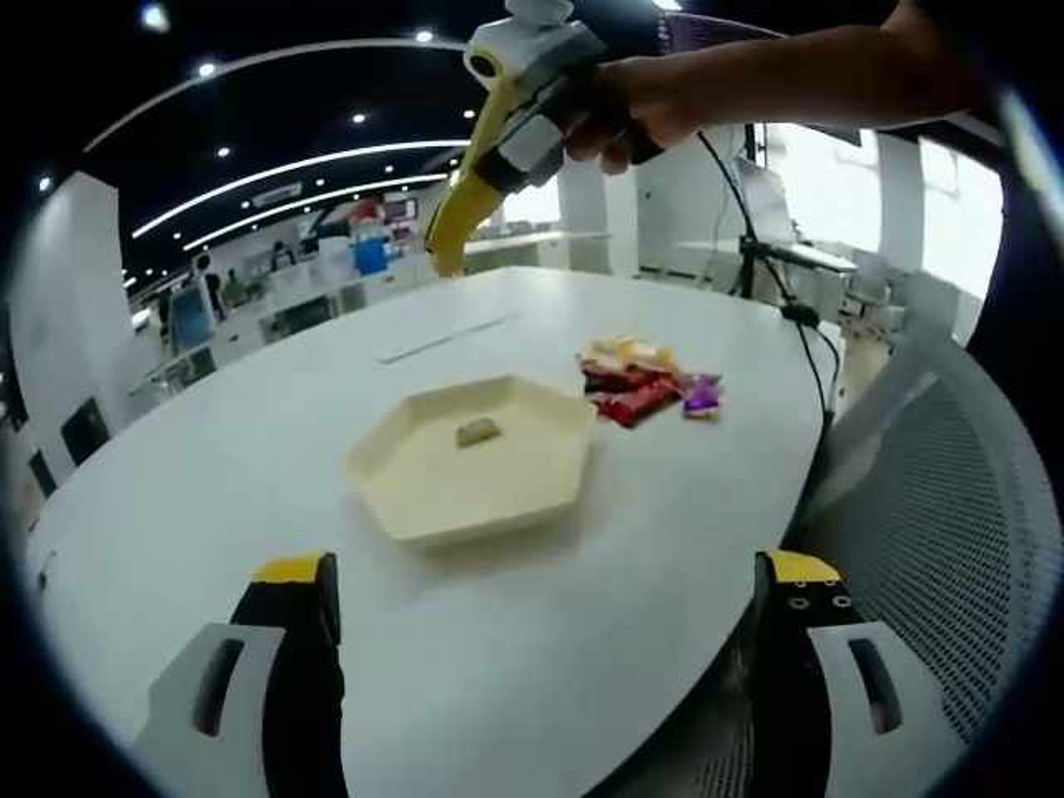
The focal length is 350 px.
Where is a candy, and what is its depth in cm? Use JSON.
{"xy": [477, 434], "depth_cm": 32.9}
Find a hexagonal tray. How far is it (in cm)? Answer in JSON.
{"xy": [409, 504], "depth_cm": 25.9}
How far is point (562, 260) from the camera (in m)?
3.284
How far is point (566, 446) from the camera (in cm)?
31.2
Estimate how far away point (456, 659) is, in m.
0.153
